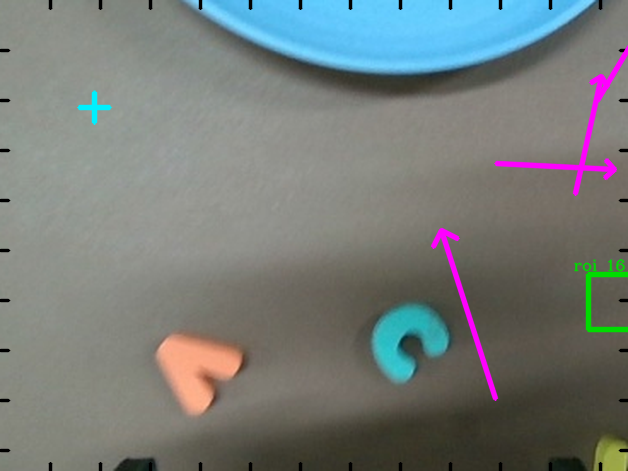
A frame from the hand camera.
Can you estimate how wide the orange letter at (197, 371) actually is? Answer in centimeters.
About 2.3cm.
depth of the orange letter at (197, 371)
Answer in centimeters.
Somewhere near 21.1cm.
